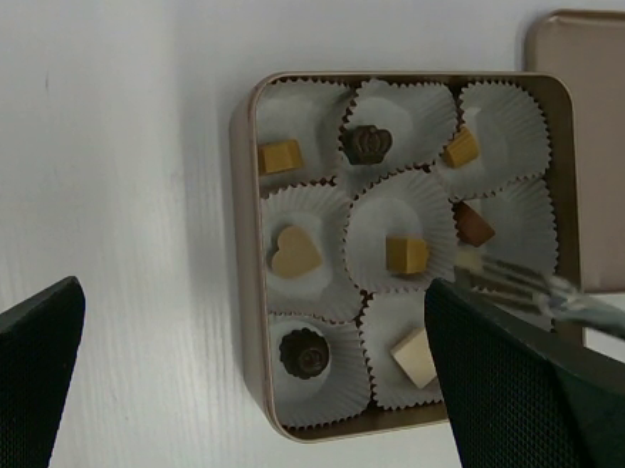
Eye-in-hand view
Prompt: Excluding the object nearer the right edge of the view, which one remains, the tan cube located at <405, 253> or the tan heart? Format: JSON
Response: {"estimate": "the tan heart"}

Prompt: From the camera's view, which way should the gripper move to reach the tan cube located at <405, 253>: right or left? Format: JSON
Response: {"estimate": "right"}

